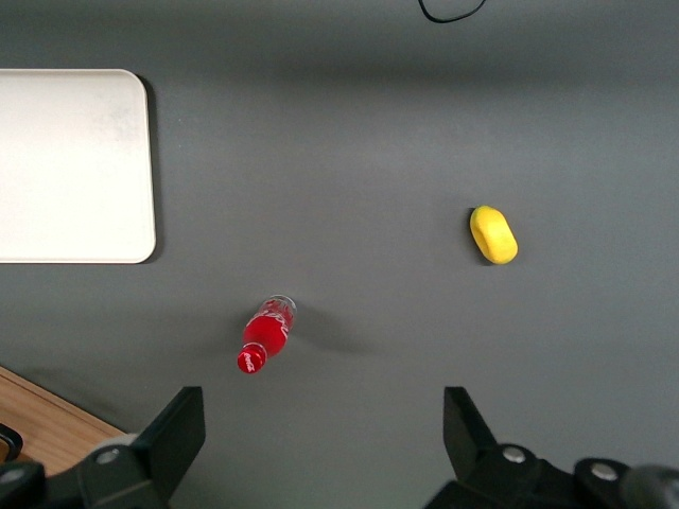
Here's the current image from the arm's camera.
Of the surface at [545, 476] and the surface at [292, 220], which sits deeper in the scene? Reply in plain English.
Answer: In this photo, of the surface at [545, 476] and the surface at [292, 220], the more distant one is the surface at [292, 220].
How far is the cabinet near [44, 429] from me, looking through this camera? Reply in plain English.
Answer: The camera's distance to the cabinet near [44, 429] comes out to 56.6 centimeters.
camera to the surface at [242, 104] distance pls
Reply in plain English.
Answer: The depth of the surface at [242, 104] is 56.9 centimeters.
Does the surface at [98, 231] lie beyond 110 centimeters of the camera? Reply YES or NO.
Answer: NO
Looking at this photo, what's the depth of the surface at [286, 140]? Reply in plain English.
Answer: In this image, the depth of the surface at [286, 140] is roughly 57.7 centimeters.
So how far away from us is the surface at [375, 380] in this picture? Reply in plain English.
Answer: Relative to the camera, the surface at [375, 380] sits at a depth of 63.1 centimeters.
